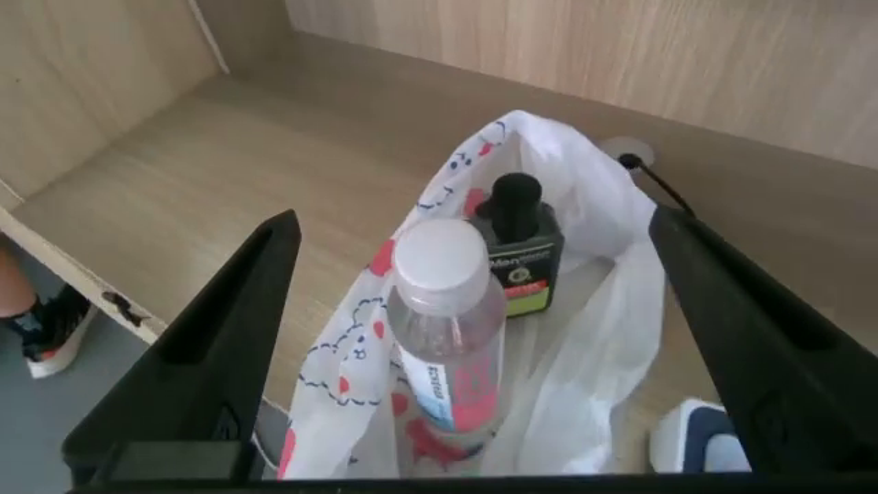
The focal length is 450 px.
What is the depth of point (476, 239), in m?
0.176
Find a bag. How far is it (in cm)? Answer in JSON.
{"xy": [583, 345], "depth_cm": 31.4}
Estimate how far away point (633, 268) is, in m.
0.331
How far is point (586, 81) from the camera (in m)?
0.531
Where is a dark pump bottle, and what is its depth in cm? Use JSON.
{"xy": [516, 224], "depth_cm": 28.2}
